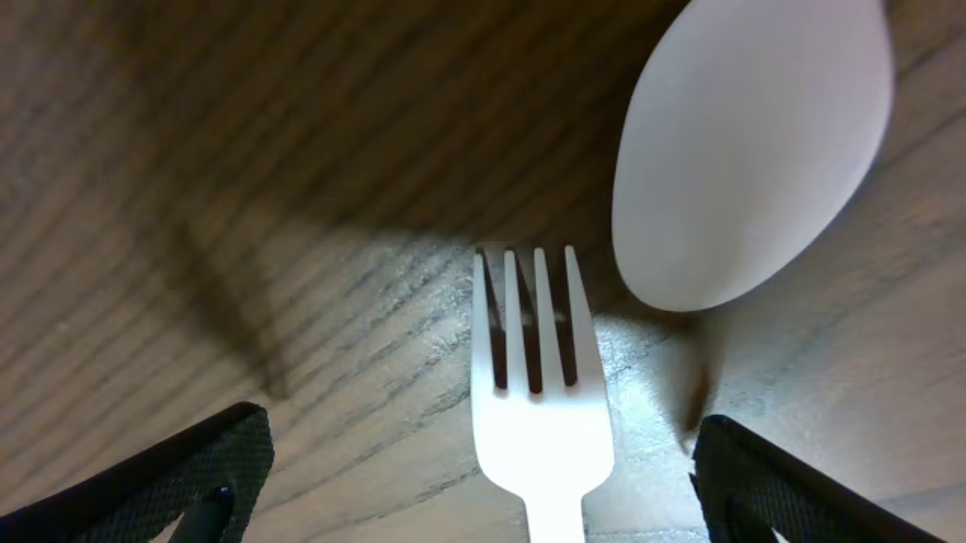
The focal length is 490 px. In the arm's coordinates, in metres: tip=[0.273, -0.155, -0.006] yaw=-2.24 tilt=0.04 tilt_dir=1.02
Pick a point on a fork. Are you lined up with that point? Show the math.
Fork: pixel (541, 432)
Spot straight below the gripper: (477, 449)
Error right in the picture ≈ 0.012 m
Error up in the picture ≈ 0.006 m
Picture right, in the arm's axes = (cos(yaw), sin(yaw)) = (cos(-2.24), sin(-2.24)) = (-0.620, -0.784)
Picture up, in the arm's axes = (-sin(yaw), cos(yaw)) = (0.784, -0.620)
Move = error right × picture right + error up × picture up = 0.012 × (-0.620, -0.784) + 0.006 × (0.784, -0.620) = (-0.003, -0.013) m
Target = tip + move = (0.273, -0.155) + (-0.003, -0.013) = (0.270, -0.168) m
Length of the move = √((-0.003)² + (-0.013)²) = 0.013 m
Lined up (within 0.02 m)? 0.013 < 0.02, so yes
